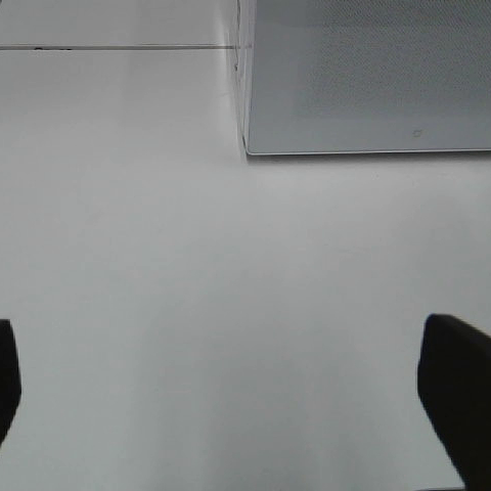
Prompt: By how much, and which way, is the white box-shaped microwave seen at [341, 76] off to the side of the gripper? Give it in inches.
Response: For the white box-shaped microwave seen at [341, 76]: 4.4 in to the right.

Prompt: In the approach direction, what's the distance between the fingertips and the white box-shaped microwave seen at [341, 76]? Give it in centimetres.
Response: 36.4 cm or so.

